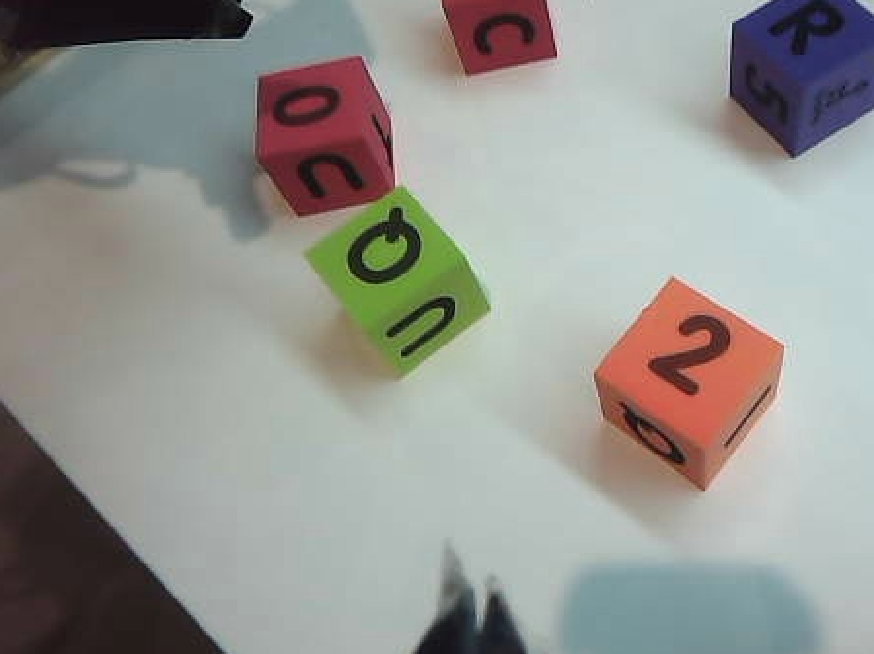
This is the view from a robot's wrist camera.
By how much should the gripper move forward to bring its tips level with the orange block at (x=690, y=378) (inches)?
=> 7.6
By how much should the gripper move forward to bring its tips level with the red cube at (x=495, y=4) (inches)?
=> 14.9
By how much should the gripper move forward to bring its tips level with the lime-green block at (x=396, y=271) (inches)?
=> 9.6
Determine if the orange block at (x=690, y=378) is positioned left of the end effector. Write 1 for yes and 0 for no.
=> 0
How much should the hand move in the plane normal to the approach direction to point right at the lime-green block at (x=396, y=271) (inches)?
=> 2.5 to the left, 4.3 down
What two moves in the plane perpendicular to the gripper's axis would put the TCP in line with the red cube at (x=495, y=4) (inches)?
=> 1.2 to the left, 1.4 down
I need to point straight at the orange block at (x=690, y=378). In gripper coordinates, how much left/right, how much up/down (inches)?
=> 2.0 to the right, 4.7 down
